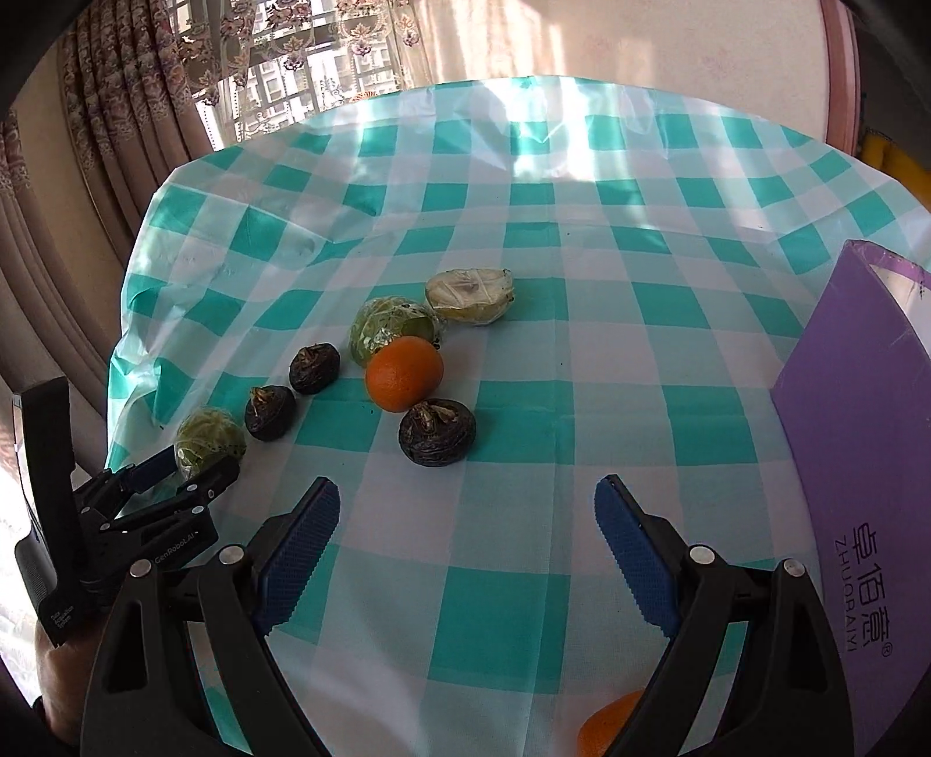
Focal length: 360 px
1. Horizontally in the photo, is the path from the small orange at (405, 371) to the green checked cloth at (670, 237) to the right or to the left?
right
2. Please say whether the green checked cloth at (670, 237) appears left or right of the dark brown wrinkled fruit at (437, 430) in the photo.
right
3. Which direction in the image, down or up, should the green checked cloth at (670, 237) be moved toward the dark brown wrinkled fruit at (437, 430)?
down
